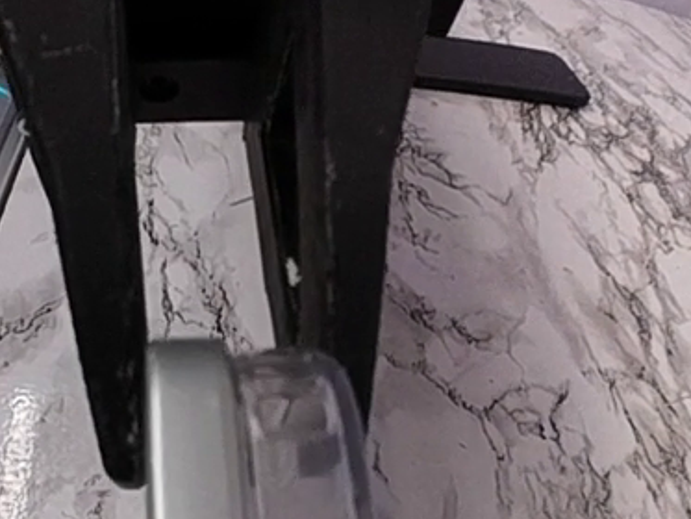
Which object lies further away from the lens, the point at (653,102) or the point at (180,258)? the point at (653,102)
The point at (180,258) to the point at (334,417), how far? 22.0 cm
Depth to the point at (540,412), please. 25.0 cm
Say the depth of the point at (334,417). 6.2 cm
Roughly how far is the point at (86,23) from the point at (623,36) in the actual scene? 63.6 cm
